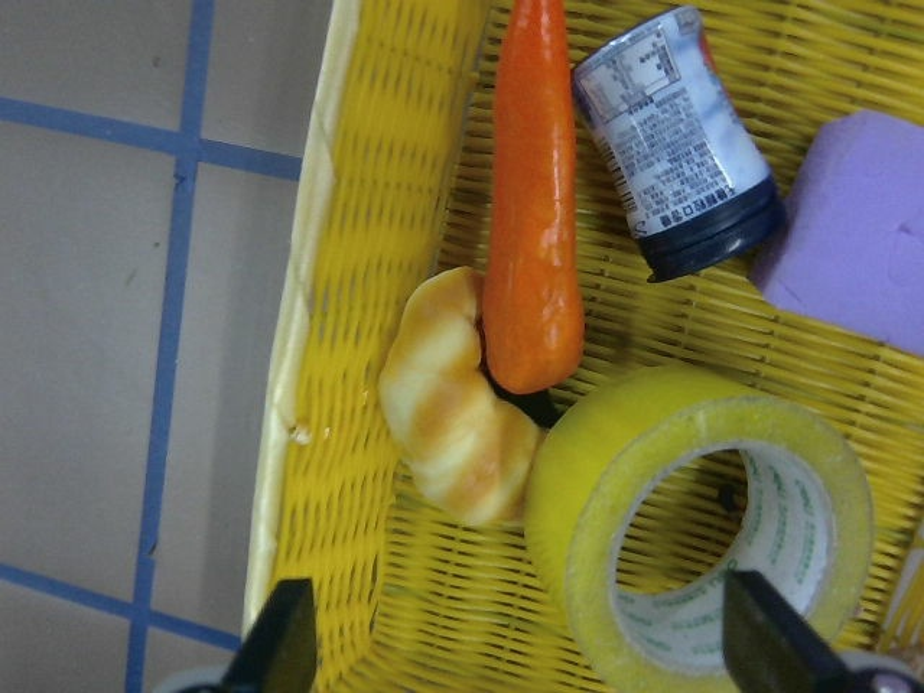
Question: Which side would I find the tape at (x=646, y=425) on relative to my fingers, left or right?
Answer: Right.

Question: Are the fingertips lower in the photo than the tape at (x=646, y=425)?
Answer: Yes.

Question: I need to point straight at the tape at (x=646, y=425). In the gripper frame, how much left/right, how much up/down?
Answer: Right: 4.4 cm; up: 2.8 cm.

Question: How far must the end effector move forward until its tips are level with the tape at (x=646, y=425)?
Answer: 5.1 cm.

